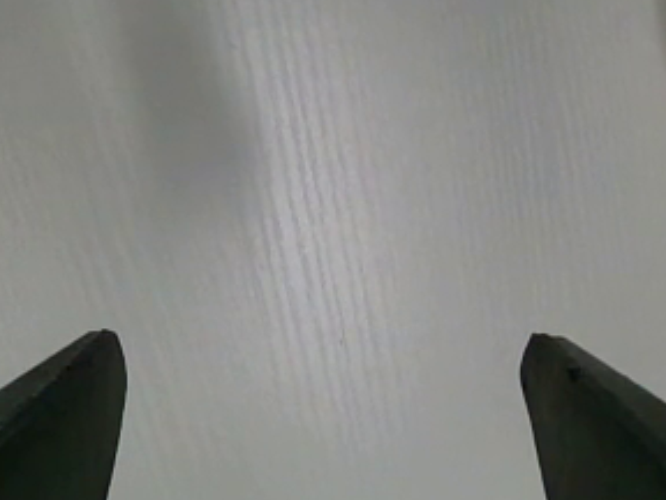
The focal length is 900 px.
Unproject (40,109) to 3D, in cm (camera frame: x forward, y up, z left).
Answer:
(25.4, 3.9, 8.2)

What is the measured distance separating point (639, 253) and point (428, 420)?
0.09m

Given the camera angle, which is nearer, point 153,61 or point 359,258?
point 153,61

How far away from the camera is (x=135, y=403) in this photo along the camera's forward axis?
0.28 m

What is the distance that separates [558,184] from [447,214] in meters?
0.04

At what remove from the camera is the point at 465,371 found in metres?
0.31

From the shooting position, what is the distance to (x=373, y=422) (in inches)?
11.96

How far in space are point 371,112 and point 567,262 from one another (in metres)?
0.09

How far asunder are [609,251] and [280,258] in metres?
0.11

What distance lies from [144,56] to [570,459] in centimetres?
17.7

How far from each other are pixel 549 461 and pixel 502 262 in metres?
0.16

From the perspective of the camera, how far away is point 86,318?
27.2 cm

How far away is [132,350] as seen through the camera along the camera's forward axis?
27.8 cm

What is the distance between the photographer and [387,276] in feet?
0.95

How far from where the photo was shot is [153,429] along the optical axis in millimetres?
286

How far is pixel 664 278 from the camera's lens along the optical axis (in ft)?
1.03

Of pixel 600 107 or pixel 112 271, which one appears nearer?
pixel 112 271

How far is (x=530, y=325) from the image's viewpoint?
0.31 metres

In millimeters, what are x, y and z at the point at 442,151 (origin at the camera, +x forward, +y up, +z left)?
(284, 31, -35)

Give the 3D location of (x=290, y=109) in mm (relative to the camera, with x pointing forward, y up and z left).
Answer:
(270, 42, 13)
